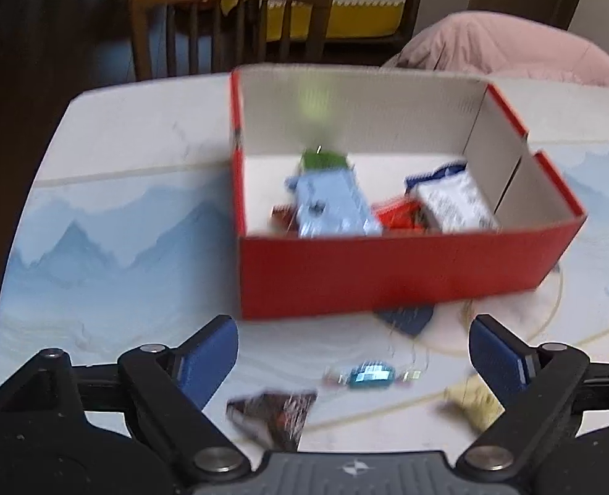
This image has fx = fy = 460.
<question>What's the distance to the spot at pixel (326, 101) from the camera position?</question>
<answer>46.0 cm</answer>
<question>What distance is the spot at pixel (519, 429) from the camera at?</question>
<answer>6.6 cm</answer>
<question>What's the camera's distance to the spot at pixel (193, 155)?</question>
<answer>49.8 cm</answer>
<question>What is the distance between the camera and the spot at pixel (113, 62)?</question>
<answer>202.6 cm</answer>
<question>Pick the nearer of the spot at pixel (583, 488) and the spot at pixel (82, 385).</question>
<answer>the spot at pixel (583, 488)</answer>
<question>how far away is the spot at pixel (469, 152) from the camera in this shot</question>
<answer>52.1 cm</answer>
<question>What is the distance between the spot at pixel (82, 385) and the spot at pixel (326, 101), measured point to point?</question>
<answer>41.6 cm</answer>
